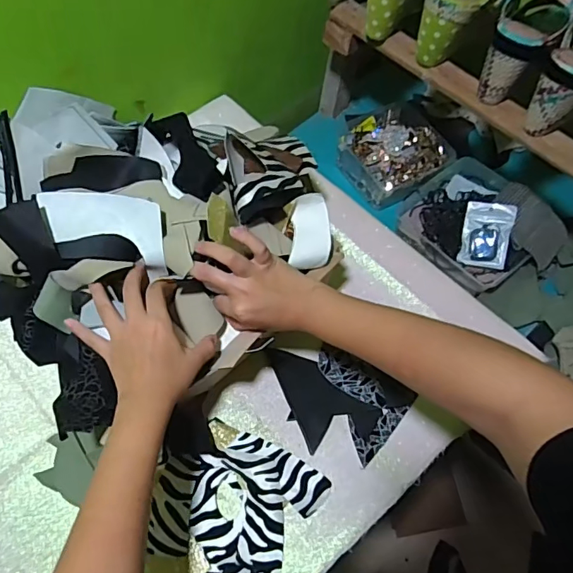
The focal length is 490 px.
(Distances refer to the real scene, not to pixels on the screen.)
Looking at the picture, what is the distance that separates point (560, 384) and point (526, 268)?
1.717 feet

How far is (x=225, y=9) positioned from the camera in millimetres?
704

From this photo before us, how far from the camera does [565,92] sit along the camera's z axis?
603 mm

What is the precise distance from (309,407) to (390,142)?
50.8 centimetres

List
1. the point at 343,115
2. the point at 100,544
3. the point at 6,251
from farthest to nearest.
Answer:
1. the point at 343,115
2. the point at 6,251
3. the point at 100,544

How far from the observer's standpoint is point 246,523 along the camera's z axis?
50.8 cm

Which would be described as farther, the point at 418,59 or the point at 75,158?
the point at 418,59

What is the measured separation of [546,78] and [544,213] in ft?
0.86

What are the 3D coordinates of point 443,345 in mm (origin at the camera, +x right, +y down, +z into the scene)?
(115, 47, 377)

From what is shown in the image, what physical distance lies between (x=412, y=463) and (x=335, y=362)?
149 millimetres

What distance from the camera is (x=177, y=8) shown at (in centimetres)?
64.6

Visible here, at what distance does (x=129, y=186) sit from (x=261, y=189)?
0.461 feet

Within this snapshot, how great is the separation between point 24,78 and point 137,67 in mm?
151

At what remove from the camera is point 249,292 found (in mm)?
464

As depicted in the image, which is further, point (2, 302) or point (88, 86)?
point (88, 86)

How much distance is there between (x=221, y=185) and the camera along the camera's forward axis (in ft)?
1.74

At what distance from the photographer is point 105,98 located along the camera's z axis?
654 millimetres

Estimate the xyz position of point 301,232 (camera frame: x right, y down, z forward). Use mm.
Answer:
(13, -56, 548)

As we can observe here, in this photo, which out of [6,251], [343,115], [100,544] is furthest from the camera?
[343,115]

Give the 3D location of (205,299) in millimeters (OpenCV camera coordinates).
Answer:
(-92, 17, 524)

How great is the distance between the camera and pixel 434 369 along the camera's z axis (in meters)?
0.38

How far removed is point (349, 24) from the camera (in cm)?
76.0
